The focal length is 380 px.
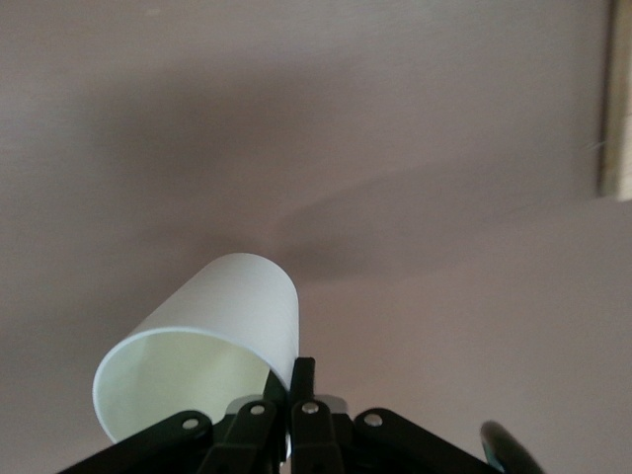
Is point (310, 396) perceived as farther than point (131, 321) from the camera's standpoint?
No

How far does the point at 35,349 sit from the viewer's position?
0.913 feet

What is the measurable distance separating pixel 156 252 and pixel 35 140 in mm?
92

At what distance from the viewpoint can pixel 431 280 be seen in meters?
0.269

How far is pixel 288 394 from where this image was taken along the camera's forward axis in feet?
0.428

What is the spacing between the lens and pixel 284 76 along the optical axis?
0.680ft

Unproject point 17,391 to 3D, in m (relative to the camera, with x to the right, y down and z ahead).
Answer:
(-0.234, 0.119, 0.295)

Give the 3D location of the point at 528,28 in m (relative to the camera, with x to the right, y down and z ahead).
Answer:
(0.113, -0.113, 0.202)

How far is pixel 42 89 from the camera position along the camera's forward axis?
204 mm

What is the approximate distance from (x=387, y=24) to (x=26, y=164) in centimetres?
21.9

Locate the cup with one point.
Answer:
[212,337]

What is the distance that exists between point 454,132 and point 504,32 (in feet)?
0.185

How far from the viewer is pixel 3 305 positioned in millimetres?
261

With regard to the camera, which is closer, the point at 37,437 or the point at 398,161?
the point at 398,161

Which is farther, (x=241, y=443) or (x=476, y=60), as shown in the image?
(x=476, y=60)

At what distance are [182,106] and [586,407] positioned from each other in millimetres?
402

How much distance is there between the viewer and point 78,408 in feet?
1.003

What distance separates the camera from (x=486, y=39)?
204mm
